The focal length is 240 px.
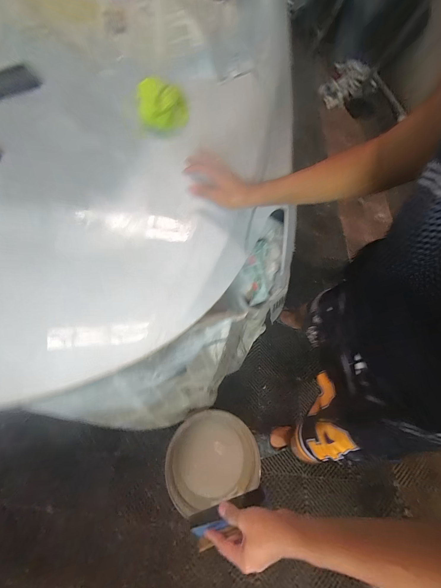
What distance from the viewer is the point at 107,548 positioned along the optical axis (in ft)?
2.781

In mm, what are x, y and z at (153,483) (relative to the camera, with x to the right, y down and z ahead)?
(-273, 769, 966)

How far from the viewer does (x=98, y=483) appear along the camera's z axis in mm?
935

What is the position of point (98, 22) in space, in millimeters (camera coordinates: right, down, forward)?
(-300, -670, 588)

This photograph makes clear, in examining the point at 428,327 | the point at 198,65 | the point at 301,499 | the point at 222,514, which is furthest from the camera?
the point at 301,499

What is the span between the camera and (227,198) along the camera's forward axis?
48.0 centimetres

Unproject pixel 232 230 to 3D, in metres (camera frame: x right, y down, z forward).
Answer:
(0.028, -0.151, 0.563)

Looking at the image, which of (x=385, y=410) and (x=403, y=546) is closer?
(x=403, y=546)

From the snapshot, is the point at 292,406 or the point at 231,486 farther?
the point at 292,406

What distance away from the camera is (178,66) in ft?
2.119

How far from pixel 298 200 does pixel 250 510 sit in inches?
21.12

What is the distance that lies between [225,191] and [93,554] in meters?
1.259

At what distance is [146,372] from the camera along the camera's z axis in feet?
1.905

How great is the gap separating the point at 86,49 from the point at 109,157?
0.916ft

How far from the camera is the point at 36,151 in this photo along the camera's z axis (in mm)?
510

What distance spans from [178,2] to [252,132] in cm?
39.5

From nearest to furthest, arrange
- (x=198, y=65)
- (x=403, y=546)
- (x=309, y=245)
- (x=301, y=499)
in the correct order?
(x=403, y=546) < (x=198, y=65) < (x=301, y=499) < (x=309, y=245)

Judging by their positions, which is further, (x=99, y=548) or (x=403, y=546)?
(x=99, y=548)

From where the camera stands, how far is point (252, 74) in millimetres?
669

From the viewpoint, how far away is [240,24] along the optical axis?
672mm

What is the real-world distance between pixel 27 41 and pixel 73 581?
1534mm

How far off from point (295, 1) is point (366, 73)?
957mm

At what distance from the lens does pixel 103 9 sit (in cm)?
53.9
